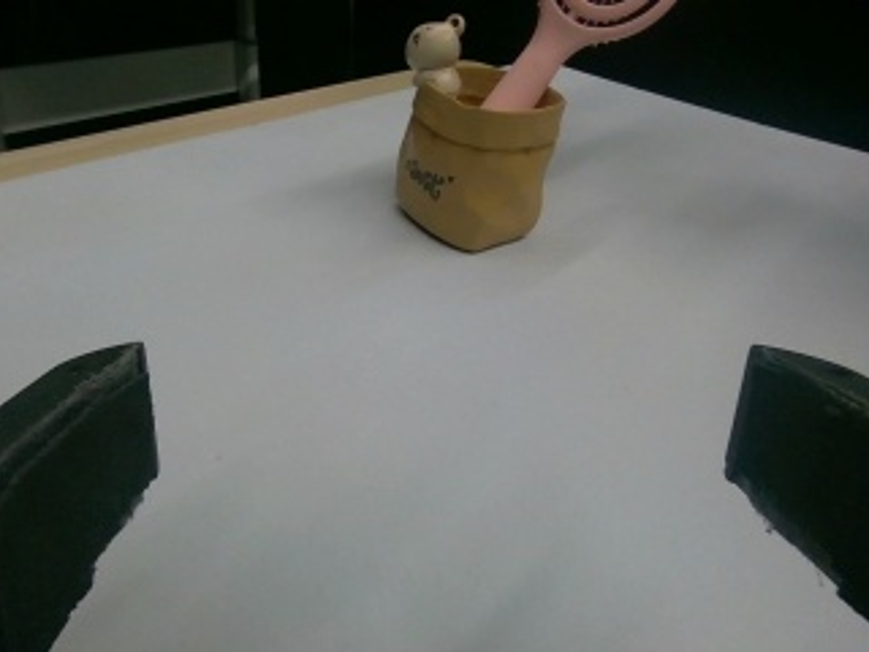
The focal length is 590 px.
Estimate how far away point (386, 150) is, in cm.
42.4
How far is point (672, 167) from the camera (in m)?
0.45
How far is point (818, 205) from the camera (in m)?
0.42
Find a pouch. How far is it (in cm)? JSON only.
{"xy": [473, 156], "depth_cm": 28.6}
